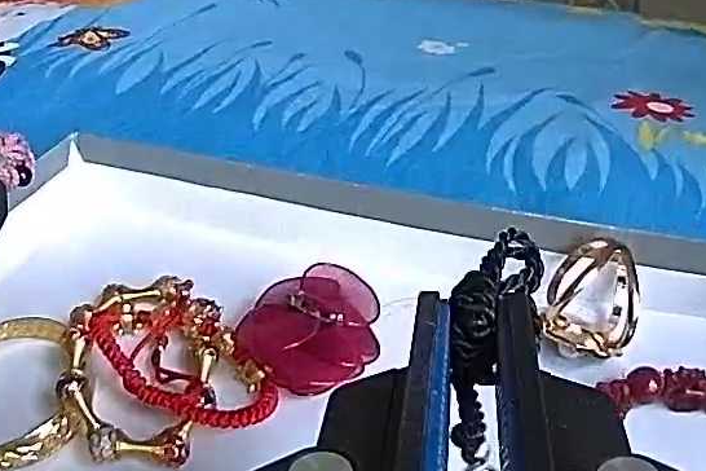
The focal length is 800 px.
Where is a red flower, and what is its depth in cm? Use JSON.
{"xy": [660, 108], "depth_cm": 39.8}
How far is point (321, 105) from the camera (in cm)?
38.9
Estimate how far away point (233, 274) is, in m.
0.264
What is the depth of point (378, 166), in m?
0.342
